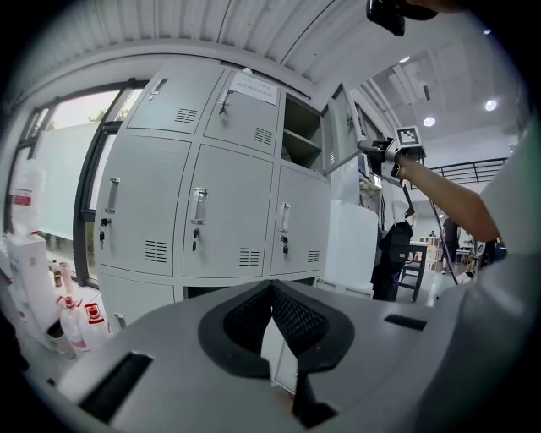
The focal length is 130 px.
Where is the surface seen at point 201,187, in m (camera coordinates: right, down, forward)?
(-0.206, -0.094, 0.356)

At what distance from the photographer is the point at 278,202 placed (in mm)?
468

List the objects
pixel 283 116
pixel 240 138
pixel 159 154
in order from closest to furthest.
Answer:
pixel 159 154 < pixel 240 138 < pixel 283 116

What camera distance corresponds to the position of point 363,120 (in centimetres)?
252.0

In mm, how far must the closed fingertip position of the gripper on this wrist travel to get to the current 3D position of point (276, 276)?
388

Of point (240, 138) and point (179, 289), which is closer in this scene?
point (179, 289)

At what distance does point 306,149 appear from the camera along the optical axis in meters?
0.662

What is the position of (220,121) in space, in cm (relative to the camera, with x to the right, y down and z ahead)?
(-17.5, -34.6, 37.5)

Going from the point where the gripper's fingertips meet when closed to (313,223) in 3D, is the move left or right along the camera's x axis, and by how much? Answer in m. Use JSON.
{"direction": "right", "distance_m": 0.183}

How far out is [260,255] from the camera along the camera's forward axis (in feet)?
1.422

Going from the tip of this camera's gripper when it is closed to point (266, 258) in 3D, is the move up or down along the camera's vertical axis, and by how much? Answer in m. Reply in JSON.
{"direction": "down", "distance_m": 0.091}

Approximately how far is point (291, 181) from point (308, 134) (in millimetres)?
504

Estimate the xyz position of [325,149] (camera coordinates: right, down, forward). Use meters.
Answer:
(0.295, -0.366, 0.598)

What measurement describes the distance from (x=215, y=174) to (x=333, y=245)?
0.570 m

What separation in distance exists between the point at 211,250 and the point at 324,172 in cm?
59.3

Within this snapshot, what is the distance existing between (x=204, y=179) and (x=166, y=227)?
0.601 feet

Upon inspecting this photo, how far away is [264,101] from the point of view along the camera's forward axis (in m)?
0.449

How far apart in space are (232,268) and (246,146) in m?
0.422

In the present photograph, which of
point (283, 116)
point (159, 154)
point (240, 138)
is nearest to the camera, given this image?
point (159, 154)

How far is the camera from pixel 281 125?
1.581 feet

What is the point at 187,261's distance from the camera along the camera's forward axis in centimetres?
33.3

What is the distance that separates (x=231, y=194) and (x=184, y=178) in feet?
0.496

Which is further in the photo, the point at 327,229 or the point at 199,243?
the point at 327,229

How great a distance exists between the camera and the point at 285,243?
477 millimetres

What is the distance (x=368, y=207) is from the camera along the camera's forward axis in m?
1.284

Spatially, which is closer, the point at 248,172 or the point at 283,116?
the point at 248,172

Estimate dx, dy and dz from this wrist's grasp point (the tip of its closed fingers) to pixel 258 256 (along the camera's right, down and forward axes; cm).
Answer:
(-4.6, 8.0, 31.9)
